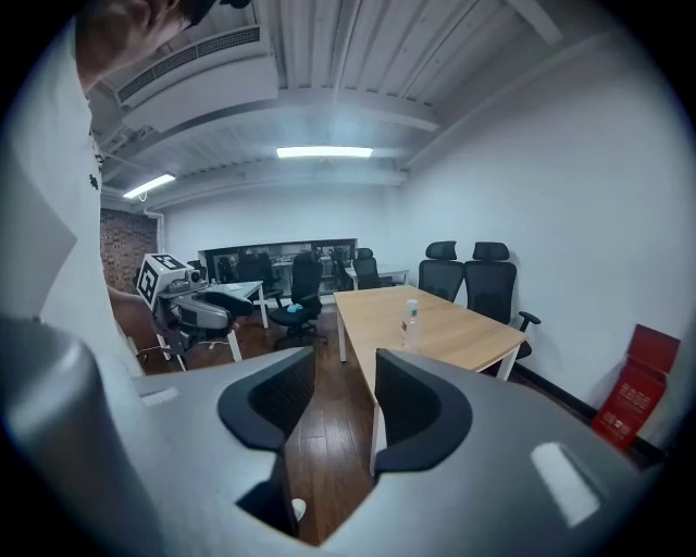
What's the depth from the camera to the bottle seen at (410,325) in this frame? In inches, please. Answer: That's 19.7 in.
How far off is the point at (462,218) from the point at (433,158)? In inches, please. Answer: Around 34.5 in, point to point.
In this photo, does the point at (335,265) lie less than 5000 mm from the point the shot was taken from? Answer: Yes
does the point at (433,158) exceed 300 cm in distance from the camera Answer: No
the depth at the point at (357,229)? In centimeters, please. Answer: 273.5 cm from the camera.
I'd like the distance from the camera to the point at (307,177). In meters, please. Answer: Approximately 2.161 m.
